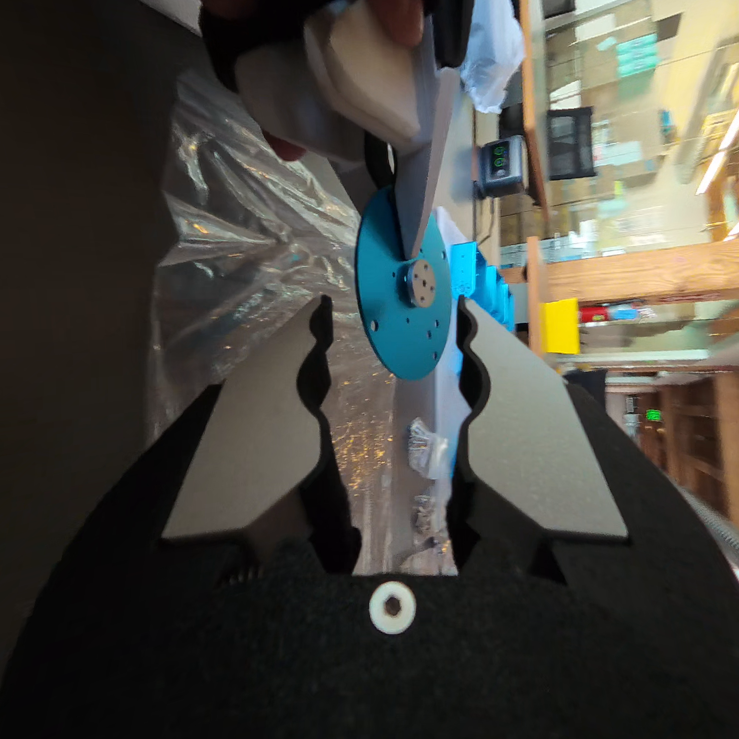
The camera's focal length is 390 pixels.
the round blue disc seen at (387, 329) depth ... 0.14 m
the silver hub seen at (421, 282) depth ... 0.15 m
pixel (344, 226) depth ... 0.23 m
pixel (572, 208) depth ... 3.86 m
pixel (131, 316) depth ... 0.13 m
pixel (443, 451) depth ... 0.37 m
